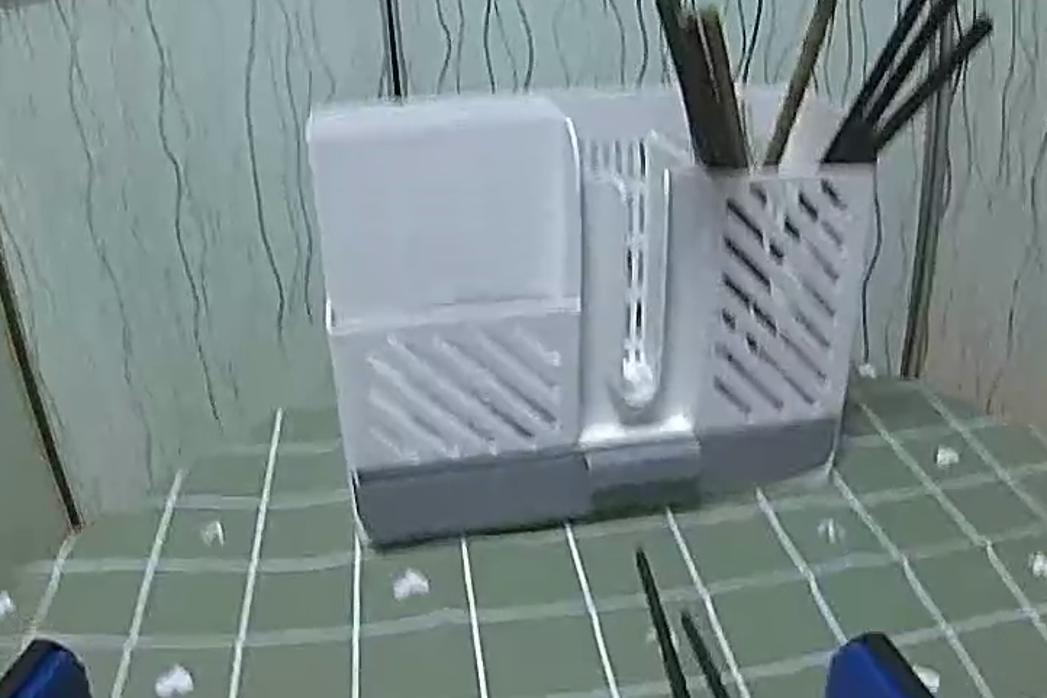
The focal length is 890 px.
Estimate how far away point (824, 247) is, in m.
0.359
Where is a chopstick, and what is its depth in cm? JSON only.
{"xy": [675, 672], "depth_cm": 32.4}
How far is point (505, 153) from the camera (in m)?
0.348
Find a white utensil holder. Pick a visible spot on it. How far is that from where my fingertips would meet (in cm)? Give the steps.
Where the fingertips would meet: pixel (451, 639), depth ≈ 13.1 cm
White utensil holder: pixel (570, 318), depth ≈ 36.1 cm
Ahead = object depth − fingertip depth = 36.1 − 13.1 = 23.0 cm
Right of the fingertips ≈ 4.8 cm
Down from the fingertips ≈ -7.1 cm
Straight-line distance = √(ahead² + right² + down²) = √(23.0² + 4.8² + (-7.1)²) = 24.5 cm
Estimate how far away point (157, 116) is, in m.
0.748
